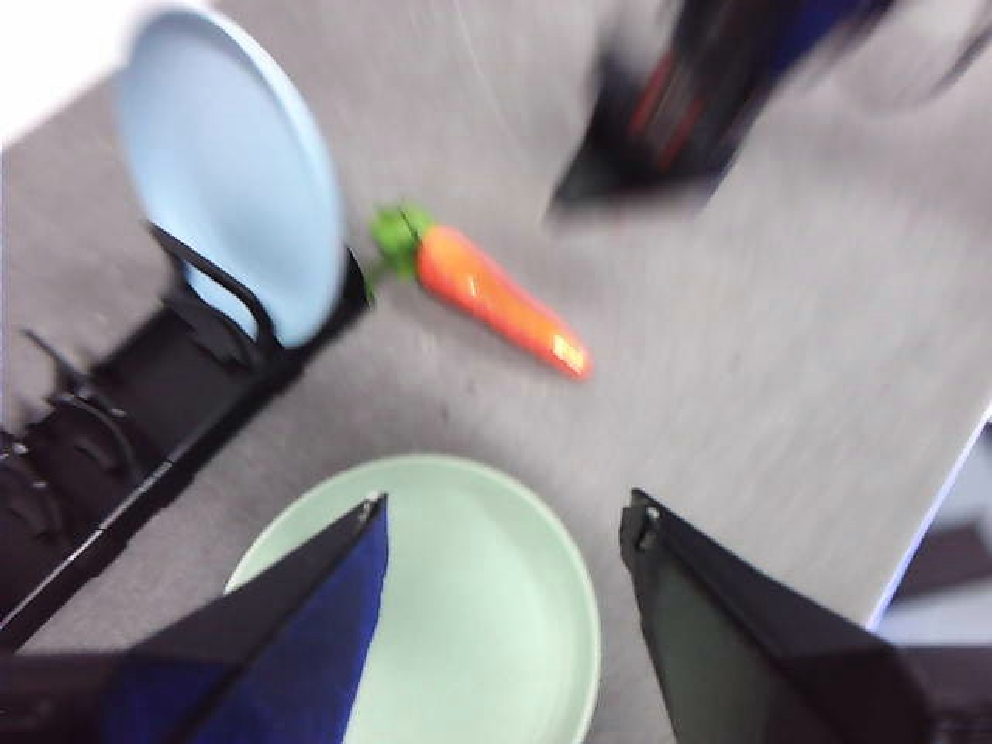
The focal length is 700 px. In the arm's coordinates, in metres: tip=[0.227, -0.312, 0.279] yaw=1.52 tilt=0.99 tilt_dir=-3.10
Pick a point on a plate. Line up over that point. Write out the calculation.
Plate: pixel (465, 605)
Spot straight below the gripper: below the picture
Error right in the picture: about -0.058 m
Error up in the picture: about 0.072 m
Picture right, in the arm's axes = (cos(yaw), sin(yaw)) = (cos(1.52), sin(1.52)) = (0.051, 0.999)
Picture up, in the arm's axes = (-sin(yaw), cos(yaw)) = (-0.999, 0.051)
Move = error right * picture right + error up * picture up = -0.058 * (0.051, 0.999) + 0.072 * (-0.999, 0.051) = (-0.075, -0.054) m
Target = tip + move = (0.227, -0.312) + (-0.075, -0.054) = (0.152, -0.366) m
Length of the move = sqrt((-0.075)^2 + (-0.054)^2) = 0.092 m
Lined up to begin with (within 0.02 m)? 0.092 >= 0.02, so no
